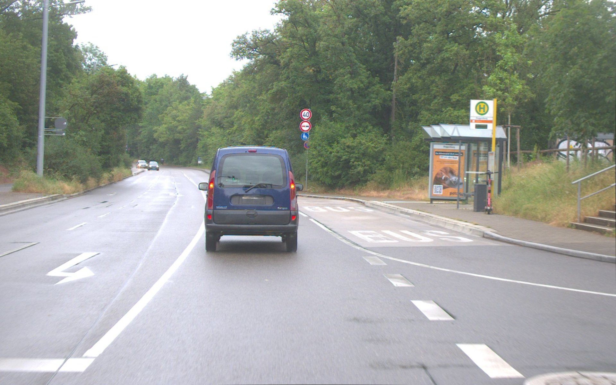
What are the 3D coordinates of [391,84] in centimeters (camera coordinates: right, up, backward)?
(445, 541, -5733)

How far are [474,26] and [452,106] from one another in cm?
449

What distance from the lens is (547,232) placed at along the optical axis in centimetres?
2310

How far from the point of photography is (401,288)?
44.7ft

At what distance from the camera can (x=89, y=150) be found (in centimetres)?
5745

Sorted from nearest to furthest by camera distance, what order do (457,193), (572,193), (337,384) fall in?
(337,384), (572,193), (457,193)

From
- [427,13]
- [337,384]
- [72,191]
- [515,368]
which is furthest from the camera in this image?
[427,13]

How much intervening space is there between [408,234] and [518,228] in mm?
2454

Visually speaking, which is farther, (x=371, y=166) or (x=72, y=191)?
(x=371, y=166)

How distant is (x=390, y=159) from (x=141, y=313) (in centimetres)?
4322

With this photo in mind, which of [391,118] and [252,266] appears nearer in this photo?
[252,266]

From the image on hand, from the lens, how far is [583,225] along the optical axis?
2512 cm

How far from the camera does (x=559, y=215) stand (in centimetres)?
2708

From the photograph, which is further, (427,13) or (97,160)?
(97,160)

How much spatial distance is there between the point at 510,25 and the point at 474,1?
2142mm

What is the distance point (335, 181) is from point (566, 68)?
90.9ft

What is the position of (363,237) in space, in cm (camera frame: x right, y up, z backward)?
(122, -102, -2301)

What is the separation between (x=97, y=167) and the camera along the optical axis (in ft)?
182

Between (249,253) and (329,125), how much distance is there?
124ft

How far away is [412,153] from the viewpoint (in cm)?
5198

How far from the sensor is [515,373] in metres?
8.06

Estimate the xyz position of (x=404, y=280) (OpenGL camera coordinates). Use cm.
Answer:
(129, -119, -1436)

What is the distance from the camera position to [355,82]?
54496 mm
